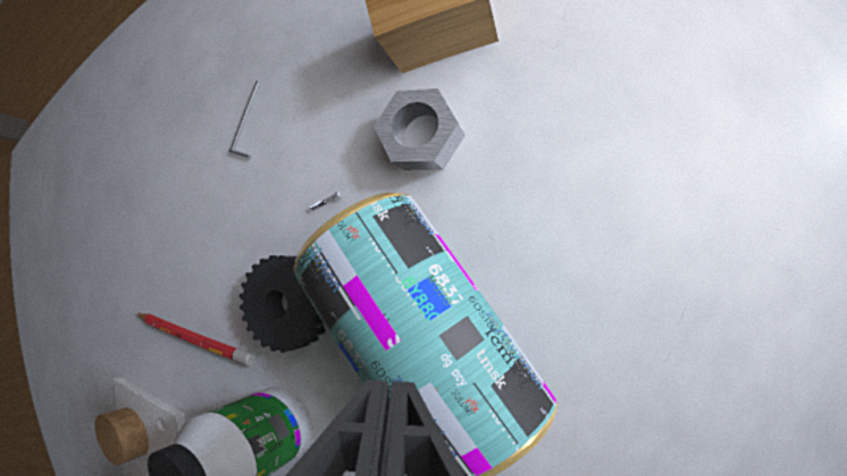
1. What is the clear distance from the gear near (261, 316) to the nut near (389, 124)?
About 7 cm
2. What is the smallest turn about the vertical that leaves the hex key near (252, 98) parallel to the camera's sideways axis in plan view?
About 70 degrees
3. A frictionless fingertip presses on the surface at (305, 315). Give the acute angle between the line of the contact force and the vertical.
About 1 degree
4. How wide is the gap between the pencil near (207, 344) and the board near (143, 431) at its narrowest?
About 6 cm
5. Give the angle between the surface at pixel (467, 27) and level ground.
About 90 degrees
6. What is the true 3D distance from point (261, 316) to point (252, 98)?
About 15 cm
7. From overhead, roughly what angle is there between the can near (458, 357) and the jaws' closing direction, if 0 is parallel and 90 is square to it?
About 52 degrees
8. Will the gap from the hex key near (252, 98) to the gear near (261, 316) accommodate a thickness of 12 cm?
No
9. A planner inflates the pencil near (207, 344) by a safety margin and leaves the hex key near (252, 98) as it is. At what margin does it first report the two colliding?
About 12 cm
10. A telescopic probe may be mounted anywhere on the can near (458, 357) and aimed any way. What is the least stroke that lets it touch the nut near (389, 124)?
About 2 cm
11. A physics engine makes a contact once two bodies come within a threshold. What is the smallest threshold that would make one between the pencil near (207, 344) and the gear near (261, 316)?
About 2 cm
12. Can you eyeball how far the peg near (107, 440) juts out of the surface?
About 3 cm
